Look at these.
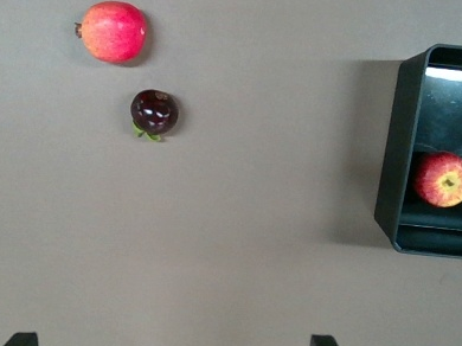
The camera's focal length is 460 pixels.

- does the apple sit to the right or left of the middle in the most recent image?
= right
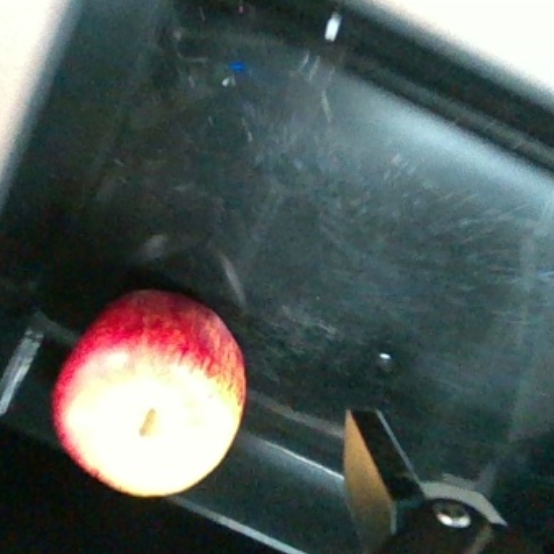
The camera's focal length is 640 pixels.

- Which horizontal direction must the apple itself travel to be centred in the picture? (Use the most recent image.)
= right
